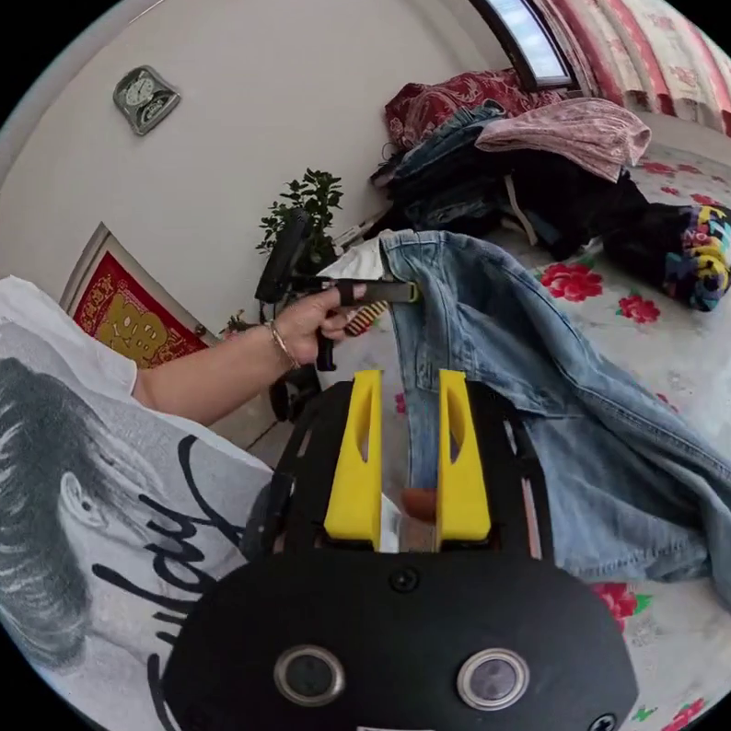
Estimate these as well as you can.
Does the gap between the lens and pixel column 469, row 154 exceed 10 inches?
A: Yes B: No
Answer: A
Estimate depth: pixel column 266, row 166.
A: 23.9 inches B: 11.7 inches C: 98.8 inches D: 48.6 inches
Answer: D
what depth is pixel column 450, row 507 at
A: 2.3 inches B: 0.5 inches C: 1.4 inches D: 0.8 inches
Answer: A
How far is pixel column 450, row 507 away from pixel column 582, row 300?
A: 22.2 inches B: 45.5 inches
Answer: A
